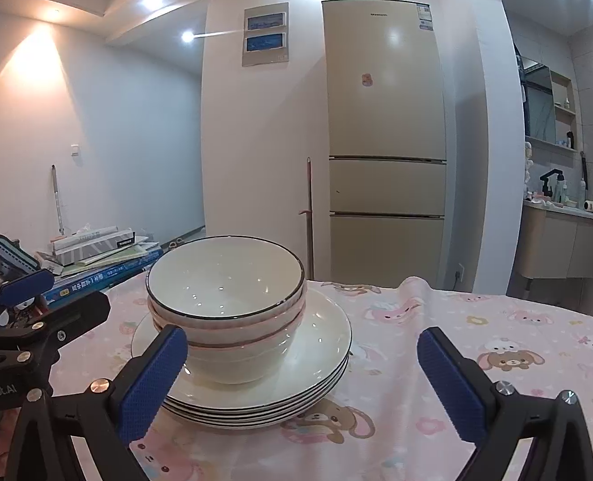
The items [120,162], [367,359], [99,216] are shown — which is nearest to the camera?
[367,359]

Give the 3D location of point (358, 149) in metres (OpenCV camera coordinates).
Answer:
(0.260, -0.389, 1.105)

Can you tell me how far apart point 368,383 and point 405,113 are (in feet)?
3.66

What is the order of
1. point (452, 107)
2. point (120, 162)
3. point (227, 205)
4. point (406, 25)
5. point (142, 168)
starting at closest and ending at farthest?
point (406, 25)
point (452, 107)
point (227, 205)
point (120, 162)
point (142, 168)

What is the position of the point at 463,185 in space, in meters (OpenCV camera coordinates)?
(0.968, -0.327, 1.369)

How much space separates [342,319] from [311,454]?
13.0 centimetres

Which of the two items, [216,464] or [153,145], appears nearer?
[216,464]

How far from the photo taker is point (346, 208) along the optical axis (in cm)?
118.0

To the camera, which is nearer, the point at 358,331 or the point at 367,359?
the point at 367,359

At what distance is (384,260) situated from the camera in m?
1.19

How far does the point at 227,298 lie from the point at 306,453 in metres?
0.13

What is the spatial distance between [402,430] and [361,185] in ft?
3.51

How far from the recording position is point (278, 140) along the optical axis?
1642 millimetres

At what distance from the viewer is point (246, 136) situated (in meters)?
1.68

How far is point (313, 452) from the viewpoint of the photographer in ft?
0.49

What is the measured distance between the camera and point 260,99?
159.8 centimetres

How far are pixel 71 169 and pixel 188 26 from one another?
169.7 centimetres

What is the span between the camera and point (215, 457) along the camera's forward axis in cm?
14.4

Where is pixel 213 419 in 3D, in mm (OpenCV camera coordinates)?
(-55, 116, 146)

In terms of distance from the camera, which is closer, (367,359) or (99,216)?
(367,359)

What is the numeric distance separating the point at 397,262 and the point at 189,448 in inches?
45.94

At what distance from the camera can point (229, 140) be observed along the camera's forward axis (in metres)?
1.71

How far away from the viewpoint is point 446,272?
1.63 meters
